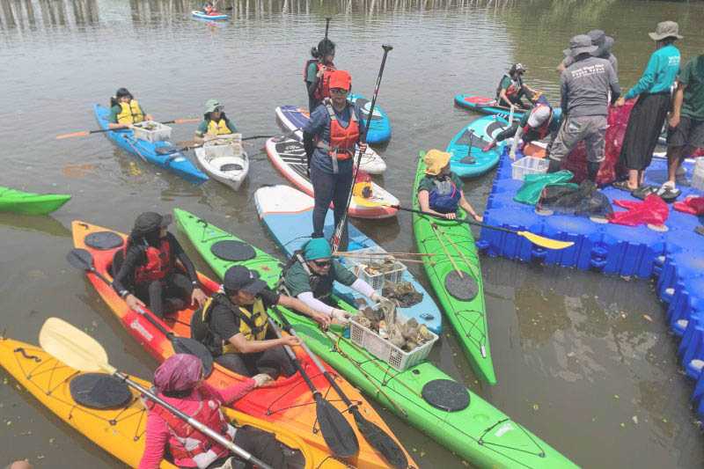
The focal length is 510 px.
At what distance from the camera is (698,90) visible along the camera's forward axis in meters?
7.18

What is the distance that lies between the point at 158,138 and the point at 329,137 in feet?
19.2

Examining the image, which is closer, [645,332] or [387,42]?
[645,332]

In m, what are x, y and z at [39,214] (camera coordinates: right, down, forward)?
(-5.17, -0.33, 8.38)

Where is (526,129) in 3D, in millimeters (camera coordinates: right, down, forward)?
(3343, -2004, 9711)

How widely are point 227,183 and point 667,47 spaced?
23.9 feet

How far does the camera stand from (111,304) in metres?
5.58

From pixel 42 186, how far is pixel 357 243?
22.0ft

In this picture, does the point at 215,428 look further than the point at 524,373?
No

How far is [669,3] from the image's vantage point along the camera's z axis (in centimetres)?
3709

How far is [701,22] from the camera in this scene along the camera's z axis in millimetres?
28969

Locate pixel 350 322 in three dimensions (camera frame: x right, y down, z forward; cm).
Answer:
(-1, 85, 489)

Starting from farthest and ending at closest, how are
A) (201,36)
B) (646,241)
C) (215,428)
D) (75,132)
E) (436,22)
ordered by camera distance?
1. (436,22)
2. (201,36)
3. (75,132)
4. (646,241)
5. (215,428)

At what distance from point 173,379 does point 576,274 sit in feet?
19.6

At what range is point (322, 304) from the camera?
16.1ft

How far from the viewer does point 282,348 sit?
452 cm

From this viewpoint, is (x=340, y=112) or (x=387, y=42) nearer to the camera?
(x=340, y=112)

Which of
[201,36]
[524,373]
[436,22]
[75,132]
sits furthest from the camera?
[436,22]

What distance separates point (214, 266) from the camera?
21.4 feet

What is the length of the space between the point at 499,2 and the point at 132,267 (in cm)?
4130

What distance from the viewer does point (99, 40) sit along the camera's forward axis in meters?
21.3

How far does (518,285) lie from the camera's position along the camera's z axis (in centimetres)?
706

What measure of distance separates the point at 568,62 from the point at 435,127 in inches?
247
